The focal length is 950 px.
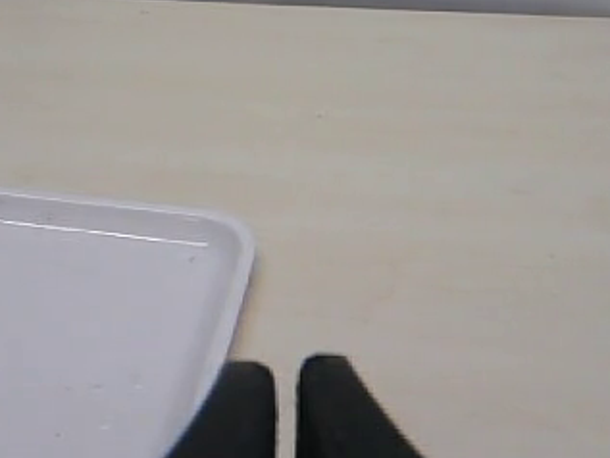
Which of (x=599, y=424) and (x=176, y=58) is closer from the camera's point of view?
(x=599, y=424)

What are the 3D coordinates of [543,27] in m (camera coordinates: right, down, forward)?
(0.167, -0.142, 0.679)

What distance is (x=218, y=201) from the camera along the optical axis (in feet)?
1.603

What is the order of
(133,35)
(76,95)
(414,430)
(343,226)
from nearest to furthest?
(414,430), (343,226), (76,95), (133,35)

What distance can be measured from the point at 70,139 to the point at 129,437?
0.224 m

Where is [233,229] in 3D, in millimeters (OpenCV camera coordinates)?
(-34, 0, 453)

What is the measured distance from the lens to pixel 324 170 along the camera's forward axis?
1.694 ft

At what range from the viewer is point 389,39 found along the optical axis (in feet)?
2.152

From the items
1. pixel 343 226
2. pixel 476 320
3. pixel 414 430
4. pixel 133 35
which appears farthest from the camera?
pixel 133 35

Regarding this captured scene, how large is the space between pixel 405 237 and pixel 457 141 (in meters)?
0.103

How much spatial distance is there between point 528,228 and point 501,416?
13.0 centimetres

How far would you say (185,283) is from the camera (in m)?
0.433

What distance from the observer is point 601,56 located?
0.643m

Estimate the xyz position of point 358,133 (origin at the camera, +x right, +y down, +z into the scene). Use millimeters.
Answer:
(31, -55, 550)

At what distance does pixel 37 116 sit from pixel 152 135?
7.3 centimetres

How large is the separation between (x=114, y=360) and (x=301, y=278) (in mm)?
97

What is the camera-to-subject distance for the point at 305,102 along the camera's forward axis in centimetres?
57.7

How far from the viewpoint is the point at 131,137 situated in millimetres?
536

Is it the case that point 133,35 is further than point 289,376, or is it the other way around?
point 133,35

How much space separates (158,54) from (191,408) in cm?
31.7

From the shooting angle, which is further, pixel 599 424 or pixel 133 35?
pixel 133 35

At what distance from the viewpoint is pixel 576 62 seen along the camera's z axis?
634mm

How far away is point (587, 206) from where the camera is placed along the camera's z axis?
1.637 ft
